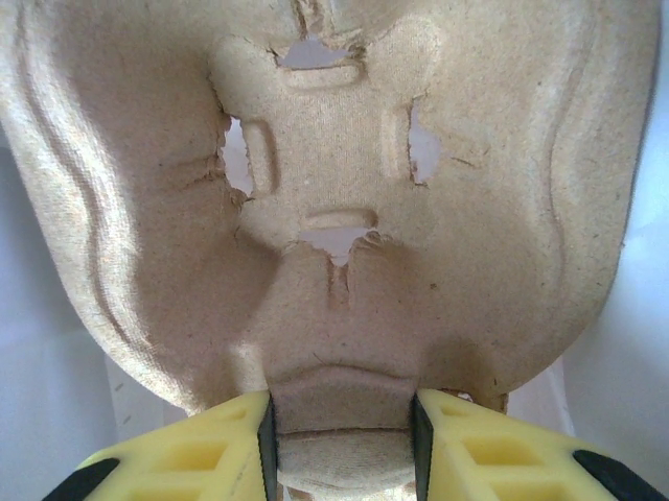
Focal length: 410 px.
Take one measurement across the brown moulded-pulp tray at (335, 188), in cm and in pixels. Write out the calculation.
Actual size ≈ 10.8 cm
Opposite edges: (49, 249), (621, 249)
Apparent size = 621 - 49 = 572 px
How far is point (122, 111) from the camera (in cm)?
7.4
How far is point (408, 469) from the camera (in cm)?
8.5
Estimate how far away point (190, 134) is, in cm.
8.8
